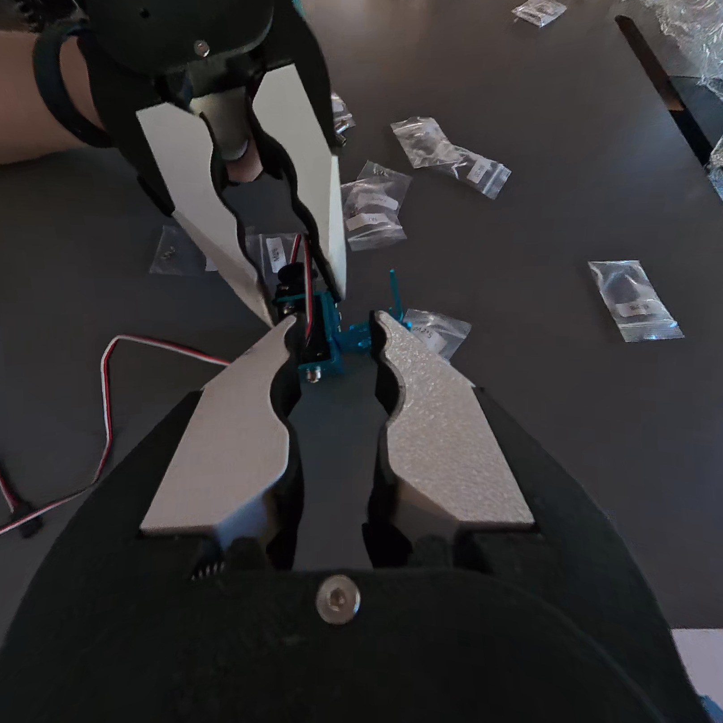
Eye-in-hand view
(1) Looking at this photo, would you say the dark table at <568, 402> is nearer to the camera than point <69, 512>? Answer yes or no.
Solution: no
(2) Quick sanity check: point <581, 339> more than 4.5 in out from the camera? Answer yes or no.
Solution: yes
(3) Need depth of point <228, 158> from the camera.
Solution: approx. 19.5 cm
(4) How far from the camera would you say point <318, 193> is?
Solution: approx. 15.6 cm
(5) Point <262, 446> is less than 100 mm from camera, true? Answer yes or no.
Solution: yes
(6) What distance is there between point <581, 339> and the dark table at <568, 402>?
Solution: approx. 4.5 cm
